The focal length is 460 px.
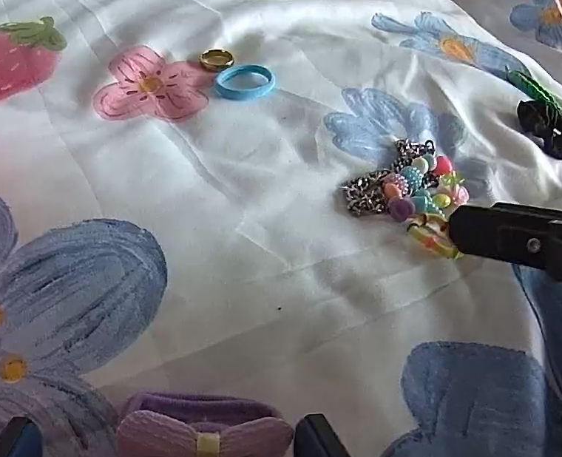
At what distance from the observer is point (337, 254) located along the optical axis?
0.194 meters

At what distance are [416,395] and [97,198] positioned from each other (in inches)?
5.97

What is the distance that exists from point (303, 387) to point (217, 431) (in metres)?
0.039

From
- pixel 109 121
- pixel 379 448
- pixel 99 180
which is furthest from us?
pixel 109 121

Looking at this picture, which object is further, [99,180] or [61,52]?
[61,52]

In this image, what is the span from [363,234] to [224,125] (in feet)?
0.333

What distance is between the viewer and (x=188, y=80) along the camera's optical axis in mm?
280

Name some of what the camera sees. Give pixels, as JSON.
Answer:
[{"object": "purple bow hair tie", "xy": [203, 447]}, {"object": "gold ring", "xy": [216, 58]}, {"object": "blue ring", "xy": [244, 82]}]

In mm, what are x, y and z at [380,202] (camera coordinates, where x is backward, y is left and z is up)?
(-226, -50, 14)

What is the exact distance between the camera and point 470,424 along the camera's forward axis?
142mm

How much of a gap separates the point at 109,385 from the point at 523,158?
0.296 meters

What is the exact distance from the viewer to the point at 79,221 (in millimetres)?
175

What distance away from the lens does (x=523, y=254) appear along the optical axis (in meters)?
0.154

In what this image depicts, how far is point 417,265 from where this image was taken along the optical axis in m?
0.197

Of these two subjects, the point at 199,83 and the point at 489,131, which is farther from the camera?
the point at 489,131

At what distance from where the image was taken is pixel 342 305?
0.568ft

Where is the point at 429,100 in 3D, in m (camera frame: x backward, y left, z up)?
(-0.316, -0.112, 0.096)

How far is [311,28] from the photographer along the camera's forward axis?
0.360 meters
